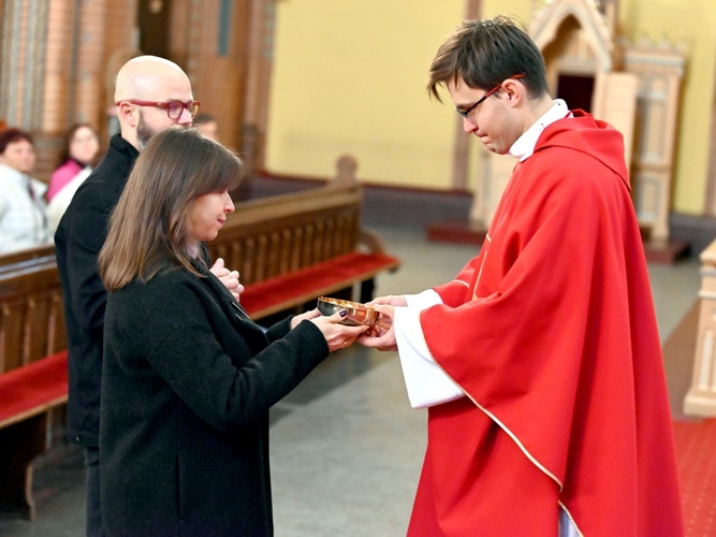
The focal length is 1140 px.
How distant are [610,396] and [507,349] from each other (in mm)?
234

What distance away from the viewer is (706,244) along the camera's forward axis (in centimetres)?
1248

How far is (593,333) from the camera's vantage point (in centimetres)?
229

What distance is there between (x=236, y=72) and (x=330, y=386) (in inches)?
315

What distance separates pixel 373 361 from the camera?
7.05 meters

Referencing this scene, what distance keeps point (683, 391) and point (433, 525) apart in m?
4.20

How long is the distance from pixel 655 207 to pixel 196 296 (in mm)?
10843

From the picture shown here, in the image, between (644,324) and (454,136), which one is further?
(454,136)

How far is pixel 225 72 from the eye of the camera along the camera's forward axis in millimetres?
13476

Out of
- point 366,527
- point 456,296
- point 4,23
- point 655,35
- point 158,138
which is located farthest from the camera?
point 655,35

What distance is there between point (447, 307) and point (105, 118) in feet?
28.5

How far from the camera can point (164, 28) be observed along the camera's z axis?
42.9ft

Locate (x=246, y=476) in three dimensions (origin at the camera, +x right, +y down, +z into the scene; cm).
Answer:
(-22, 40, 222)

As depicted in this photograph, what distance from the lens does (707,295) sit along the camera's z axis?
5832mm

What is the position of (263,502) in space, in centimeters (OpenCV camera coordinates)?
(-19, 46, 226)

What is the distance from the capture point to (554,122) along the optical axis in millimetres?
2395

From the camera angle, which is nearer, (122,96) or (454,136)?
(122,96)

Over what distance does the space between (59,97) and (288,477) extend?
6.13 m

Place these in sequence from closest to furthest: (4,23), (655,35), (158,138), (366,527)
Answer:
(158,138), (366,527), (4,23), (655,35)

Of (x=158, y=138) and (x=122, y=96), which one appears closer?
(x=158, y=138)

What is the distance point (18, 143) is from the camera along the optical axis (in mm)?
5687

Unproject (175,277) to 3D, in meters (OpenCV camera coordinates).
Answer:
(-0.33, 0.02, 2.08)

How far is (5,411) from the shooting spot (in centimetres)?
402
